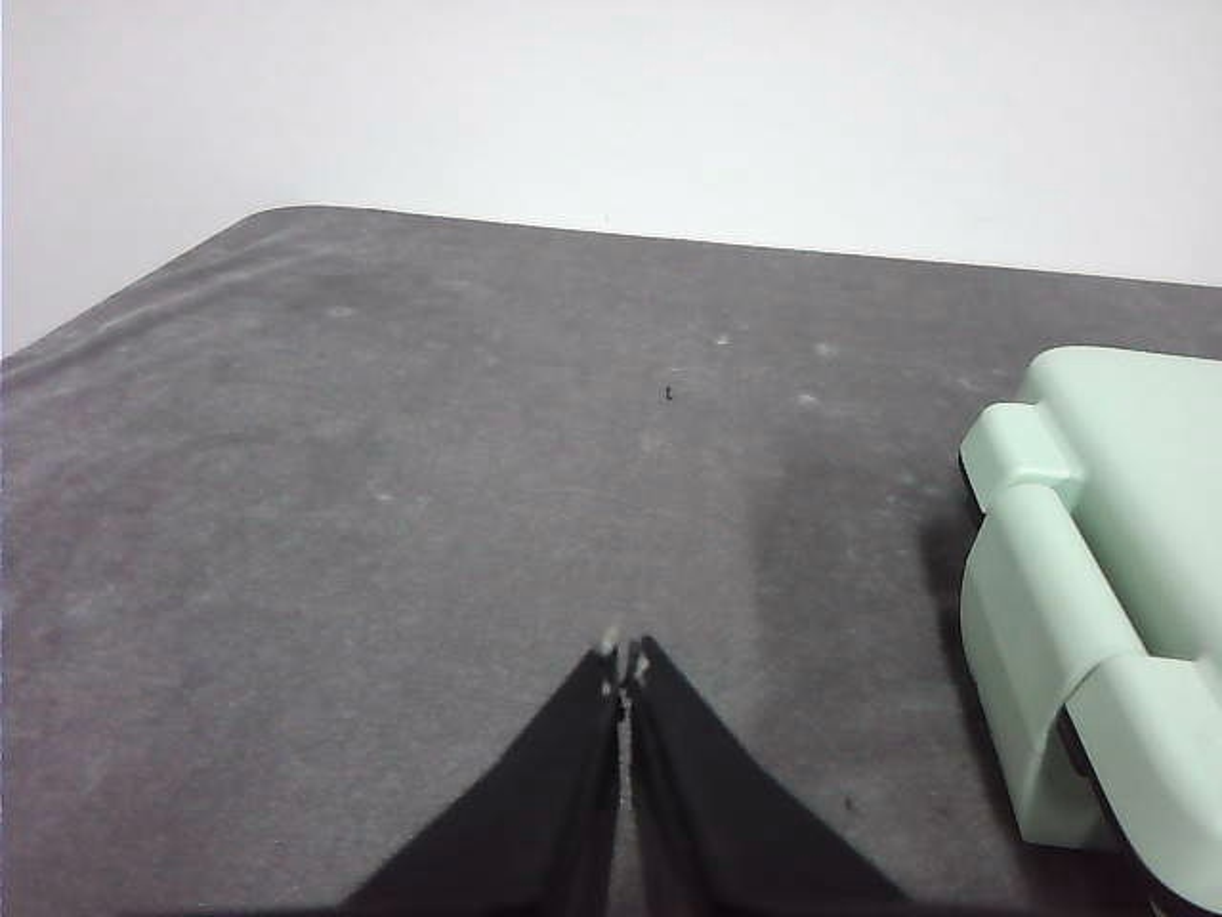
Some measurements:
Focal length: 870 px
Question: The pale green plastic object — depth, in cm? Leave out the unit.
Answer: 22.8

